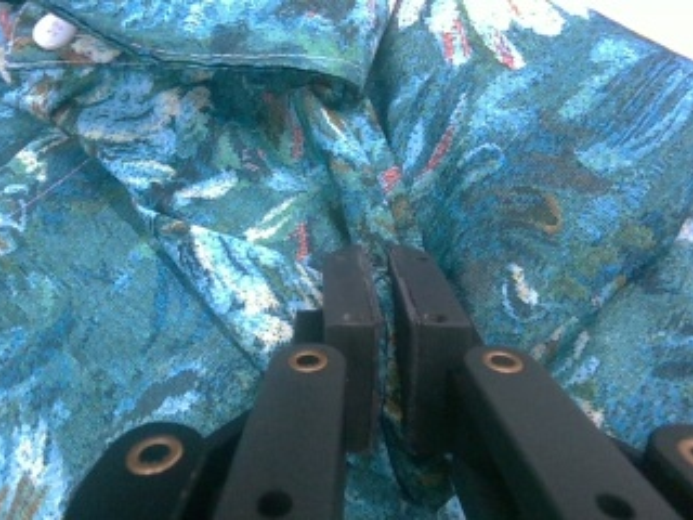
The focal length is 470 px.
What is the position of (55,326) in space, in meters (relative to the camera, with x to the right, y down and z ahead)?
(-0.073, 0.017, 0.116)

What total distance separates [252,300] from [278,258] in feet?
0.041

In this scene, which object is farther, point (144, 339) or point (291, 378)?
point (144, 339)

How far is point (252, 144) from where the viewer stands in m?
0.127

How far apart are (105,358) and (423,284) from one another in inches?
3.15

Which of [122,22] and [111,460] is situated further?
[122,22]

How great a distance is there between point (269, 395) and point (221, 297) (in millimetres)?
59

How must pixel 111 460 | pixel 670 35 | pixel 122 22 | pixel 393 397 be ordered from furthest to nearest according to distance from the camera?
pixel 670 35
pixel 122 22
pixel 393 397
pixel 111 460

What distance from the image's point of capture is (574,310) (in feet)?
0.345

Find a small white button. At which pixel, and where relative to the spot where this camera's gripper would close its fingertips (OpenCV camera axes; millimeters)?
(50, 33), offset (-85, -67, 10)

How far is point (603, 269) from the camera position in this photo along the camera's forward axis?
10.8 cm

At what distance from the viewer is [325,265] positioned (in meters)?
0.097

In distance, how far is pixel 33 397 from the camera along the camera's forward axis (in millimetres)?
109

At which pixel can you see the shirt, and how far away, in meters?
[146,269], 0.123 meters

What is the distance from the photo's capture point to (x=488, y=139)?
0.388 ft

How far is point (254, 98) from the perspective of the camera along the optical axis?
4.56 inches

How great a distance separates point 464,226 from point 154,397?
3.17 inches

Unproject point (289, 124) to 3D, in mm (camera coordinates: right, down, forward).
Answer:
(-15, -36, 126)

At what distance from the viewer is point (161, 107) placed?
0.117 m
